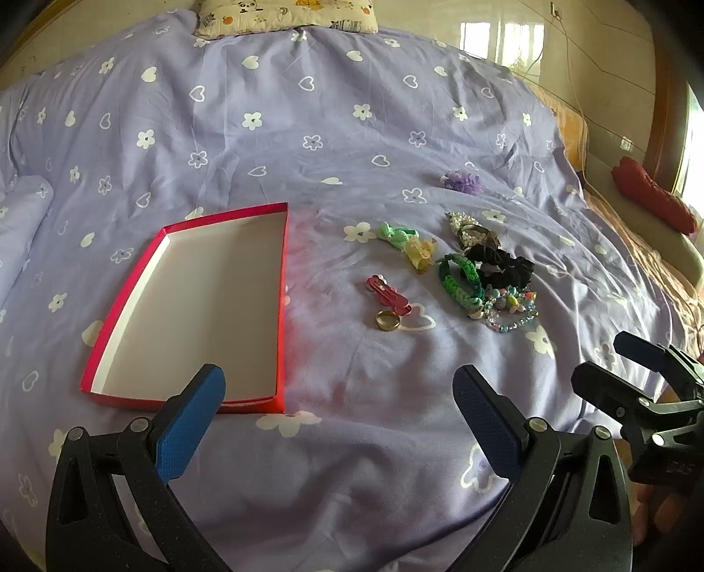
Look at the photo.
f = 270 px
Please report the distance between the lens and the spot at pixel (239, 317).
256 mm
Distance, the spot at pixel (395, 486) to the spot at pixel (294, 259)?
261 mm
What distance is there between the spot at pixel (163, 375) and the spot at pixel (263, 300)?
130 mm
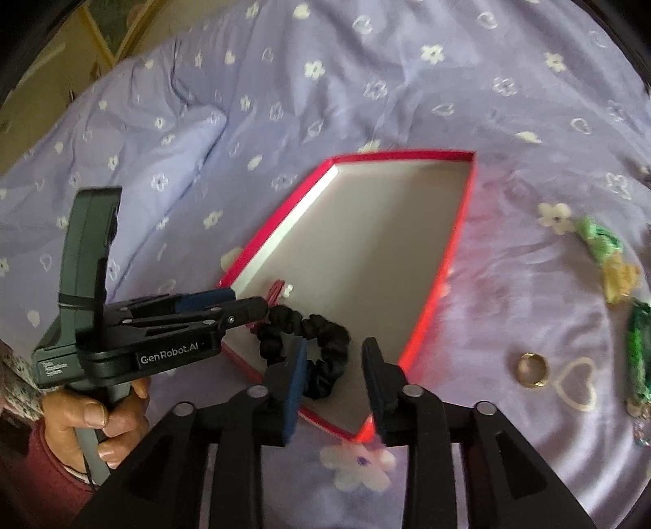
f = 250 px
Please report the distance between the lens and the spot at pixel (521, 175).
198 mm
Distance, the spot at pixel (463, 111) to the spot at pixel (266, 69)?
444 mm
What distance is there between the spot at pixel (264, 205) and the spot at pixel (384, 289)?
244 mm
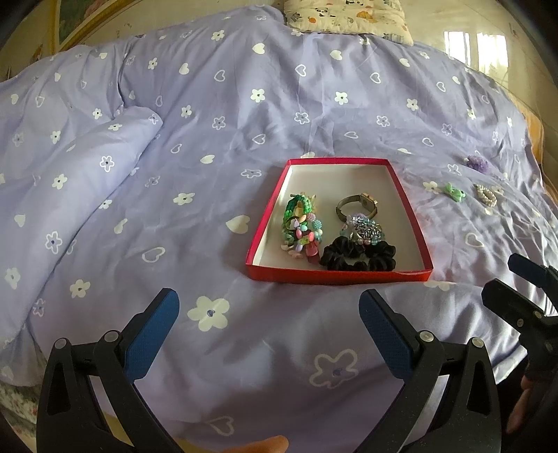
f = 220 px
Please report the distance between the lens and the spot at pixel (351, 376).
136 mm
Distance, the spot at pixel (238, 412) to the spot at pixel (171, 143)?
667 mm
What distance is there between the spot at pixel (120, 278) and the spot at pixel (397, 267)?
370 mm
